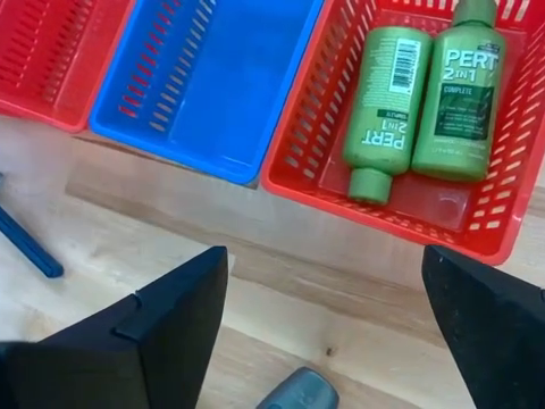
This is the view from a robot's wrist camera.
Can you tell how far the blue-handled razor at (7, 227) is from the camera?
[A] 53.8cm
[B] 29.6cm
[B]
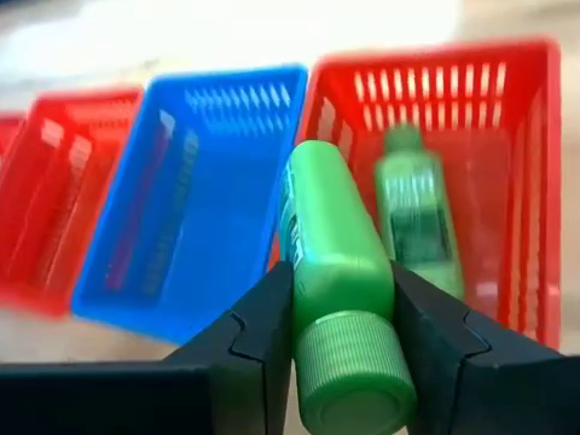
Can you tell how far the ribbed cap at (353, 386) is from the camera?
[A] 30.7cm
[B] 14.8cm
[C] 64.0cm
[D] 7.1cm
[D]
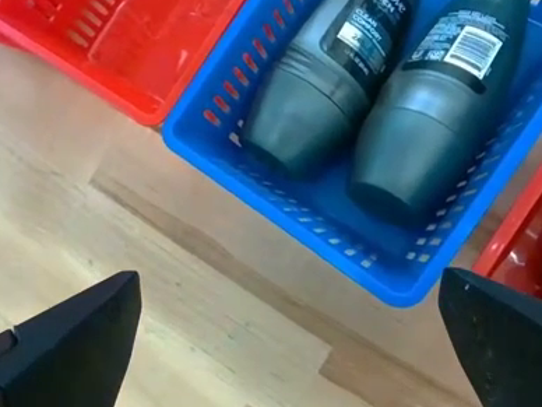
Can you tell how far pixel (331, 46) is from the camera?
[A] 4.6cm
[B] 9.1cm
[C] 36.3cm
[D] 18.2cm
[D]
